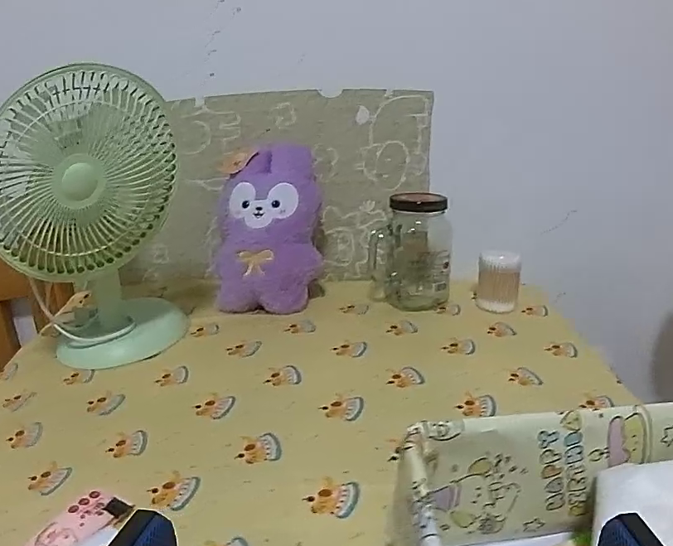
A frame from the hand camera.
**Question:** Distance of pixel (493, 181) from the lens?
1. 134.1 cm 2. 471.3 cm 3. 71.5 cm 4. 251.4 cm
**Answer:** 3

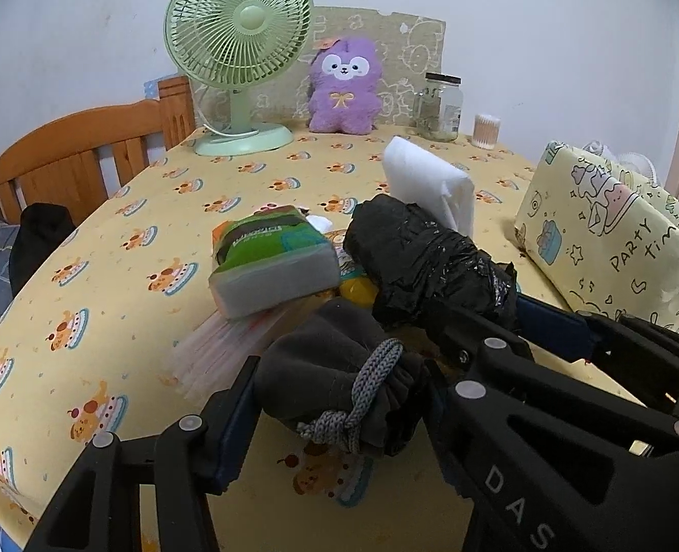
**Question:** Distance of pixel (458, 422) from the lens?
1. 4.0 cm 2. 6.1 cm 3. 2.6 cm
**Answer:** 2

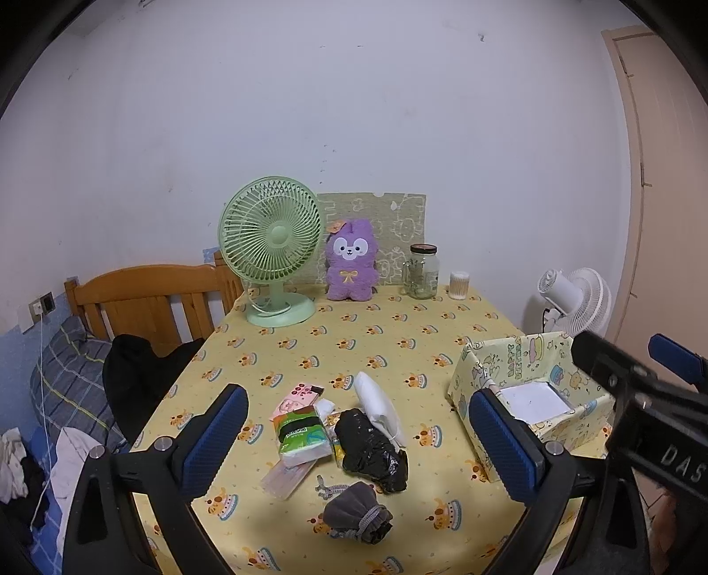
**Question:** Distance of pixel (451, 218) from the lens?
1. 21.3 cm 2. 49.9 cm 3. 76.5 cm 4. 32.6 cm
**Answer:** 3

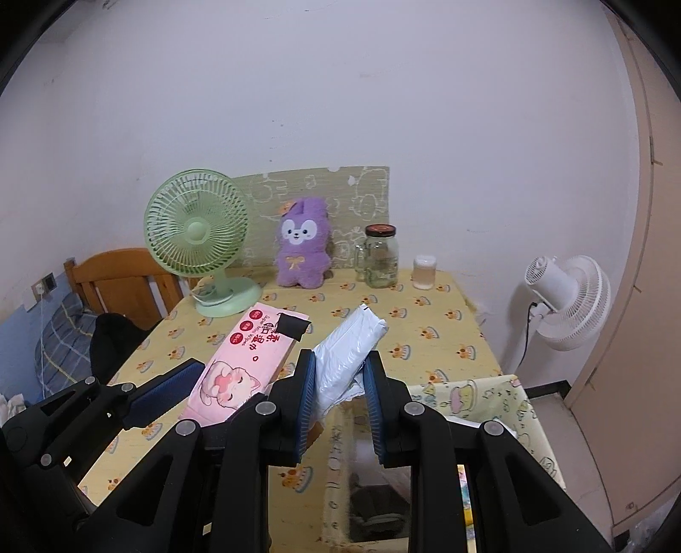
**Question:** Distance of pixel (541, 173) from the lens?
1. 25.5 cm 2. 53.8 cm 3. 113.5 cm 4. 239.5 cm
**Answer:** 2

